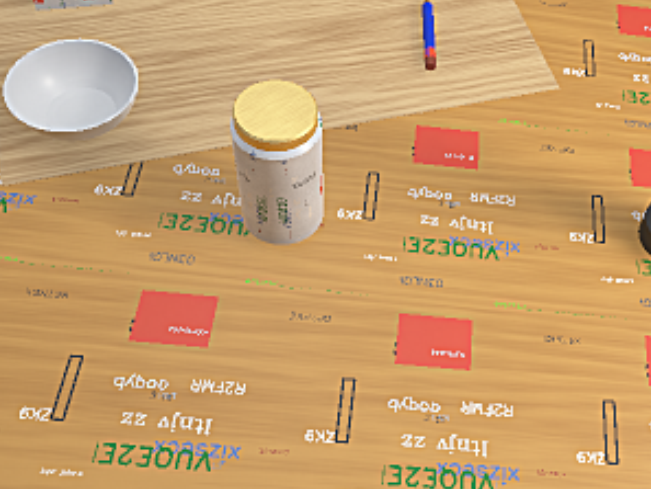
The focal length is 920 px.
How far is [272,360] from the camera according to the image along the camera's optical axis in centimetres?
83.1

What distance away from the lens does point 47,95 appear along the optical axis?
994 mm

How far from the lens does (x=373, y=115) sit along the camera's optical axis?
3.260 ft

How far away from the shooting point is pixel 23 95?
974mm

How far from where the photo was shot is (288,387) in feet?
2.68

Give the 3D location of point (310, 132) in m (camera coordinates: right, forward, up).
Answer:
(-0.011, 0.786, 0.094)

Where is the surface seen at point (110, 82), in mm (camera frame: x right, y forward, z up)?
(-218, 1000, 168)

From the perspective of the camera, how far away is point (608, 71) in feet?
3.39

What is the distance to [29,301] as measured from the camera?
86.9 centimetres

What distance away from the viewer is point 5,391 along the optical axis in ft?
2.69

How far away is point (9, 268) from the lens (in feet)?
2.91
